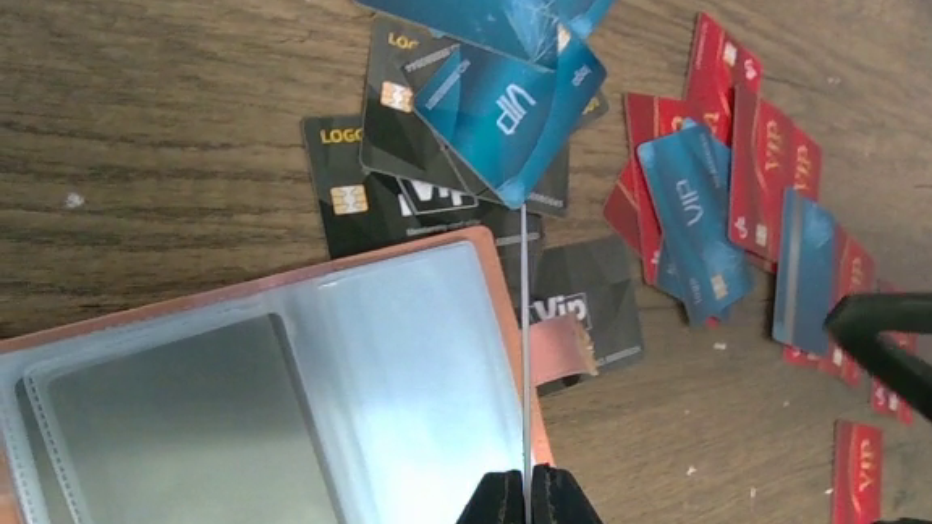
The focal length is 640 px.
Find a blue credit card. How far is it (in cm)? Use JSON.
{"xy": [505, 114], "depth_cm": 23.7}
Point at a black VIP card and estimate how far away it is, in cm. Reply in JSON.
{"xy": [372, 211], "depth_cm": 20.4}
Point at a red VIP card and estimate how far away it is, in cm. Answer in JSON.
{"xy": [858, 442], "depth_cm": 36.9}
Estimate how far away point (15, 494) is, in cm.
14.0
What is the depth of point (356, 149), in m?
0.20
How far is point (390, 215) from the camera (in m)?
0.21
